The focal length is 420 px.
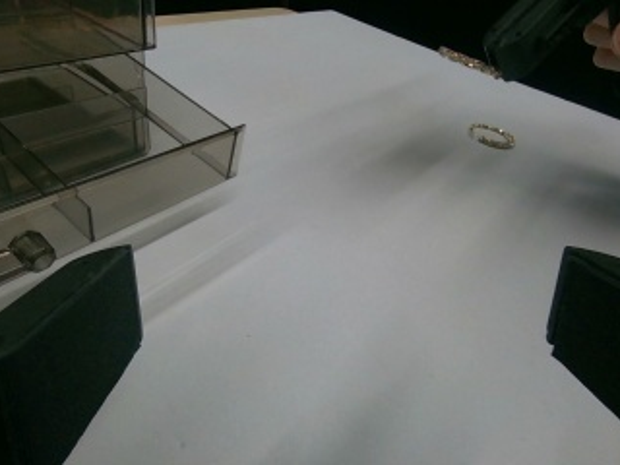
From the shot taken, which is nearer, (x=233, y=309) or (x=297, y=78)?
(x=233, y=309)

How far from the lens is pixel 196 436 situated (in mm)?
146

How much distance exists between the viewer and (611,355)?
0.227 feet

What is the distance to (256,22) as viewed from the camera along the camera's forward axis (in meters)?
0.53

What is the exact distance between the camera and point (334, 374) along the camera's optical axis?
0.17 metres

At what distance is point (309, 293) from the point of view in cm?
20.6

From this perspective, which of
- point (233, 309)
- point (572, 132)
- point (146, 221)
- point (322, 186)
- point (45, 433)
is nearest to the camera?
point (45, 433)

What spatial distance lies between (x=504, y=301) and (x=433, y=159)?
14.7cm

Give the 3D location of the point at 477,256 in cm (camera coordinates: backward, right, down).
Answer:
(-25.5, 10.1, 1.5)

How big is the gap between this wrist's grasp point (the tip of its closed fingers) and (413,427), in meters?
0.09

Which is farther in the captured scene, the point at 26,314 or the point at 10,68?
the point at 10,68

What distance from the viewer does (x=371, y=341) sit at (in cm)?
19.2

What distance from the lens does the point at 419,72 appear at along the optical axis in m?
0.50

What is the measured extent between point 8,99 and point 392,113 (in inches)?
11.94

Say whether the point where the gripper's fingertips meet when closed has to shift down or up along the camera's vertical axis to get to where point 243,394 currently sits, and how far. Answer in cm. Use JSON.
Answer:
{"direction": "down", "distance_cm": 5.5}

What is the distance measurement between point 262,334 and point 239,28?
42.8cm

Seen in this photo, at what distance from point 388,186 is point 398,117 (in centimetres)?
12.3

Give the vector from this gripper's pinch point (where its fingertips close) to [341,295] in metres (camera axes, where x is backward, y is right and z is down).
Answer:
(-0.096, 0.007, 0.024)

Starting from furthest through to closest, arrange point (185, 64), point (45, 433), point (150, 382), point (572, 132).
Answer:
point (572, 132)
point (185, 64)
point (150, 382)
point (45, 433)

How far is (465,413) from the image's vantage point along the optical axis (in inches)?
6.81

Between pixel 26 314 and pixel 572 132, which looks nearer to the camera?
pixel 26 314

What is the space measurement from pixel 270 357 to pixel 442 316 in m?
0.09

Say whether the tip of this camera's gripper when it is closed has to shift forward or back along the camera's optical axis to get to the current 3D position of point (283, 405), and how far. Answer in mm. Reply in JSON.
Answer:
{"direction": "forward", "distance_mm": 47}

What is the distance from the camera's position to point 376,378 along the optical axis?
0.18m

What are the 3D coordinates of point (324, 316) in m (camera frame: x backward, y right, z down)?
(-0.198, 0.007, 0.040)

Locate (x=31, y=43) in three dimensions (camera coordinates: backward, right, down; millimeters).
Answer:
(-173, -116, -79)

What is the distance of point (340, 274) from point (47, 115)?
16.5cm
